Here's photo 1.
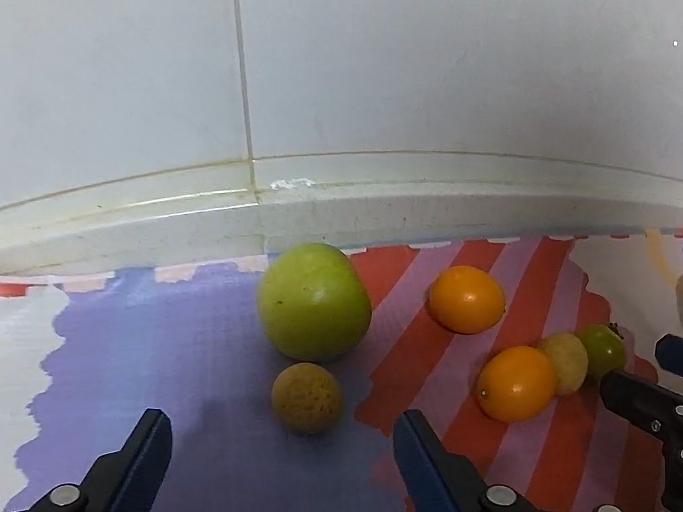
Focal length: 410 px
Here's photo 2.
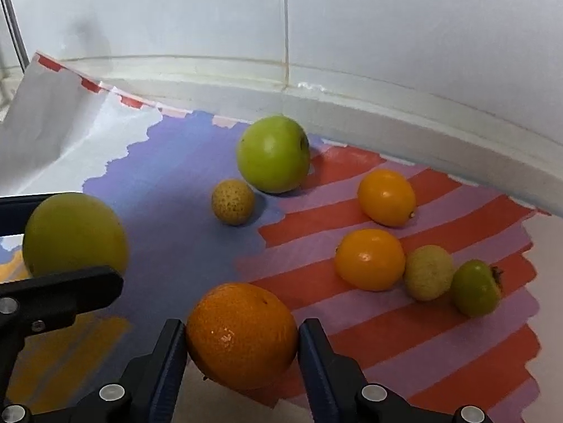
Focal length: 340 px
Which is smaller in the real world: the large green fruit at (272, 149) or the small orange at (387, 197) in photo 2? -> the small orange
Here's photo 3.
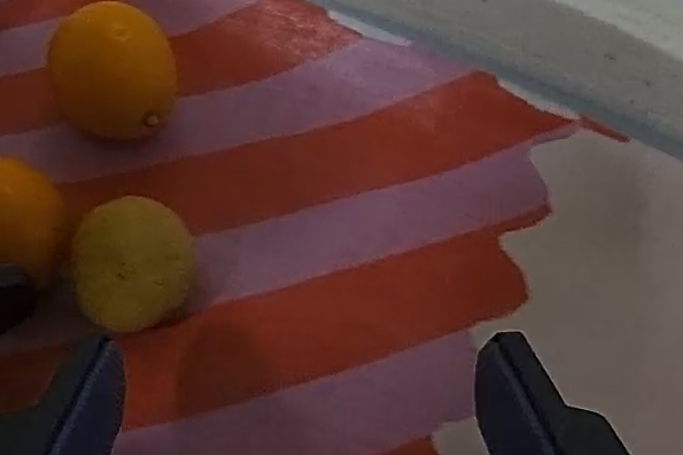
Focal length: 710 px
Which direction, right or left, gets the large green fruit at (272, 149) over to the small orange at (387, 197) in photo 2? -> right
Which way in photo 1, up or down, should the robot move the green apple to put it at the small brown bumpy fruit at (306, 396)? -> down
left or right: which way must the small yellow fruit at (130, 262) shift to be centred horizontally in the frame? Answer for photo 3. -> right
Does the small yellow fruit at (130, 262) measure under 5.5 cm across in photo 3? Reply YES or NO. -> YES
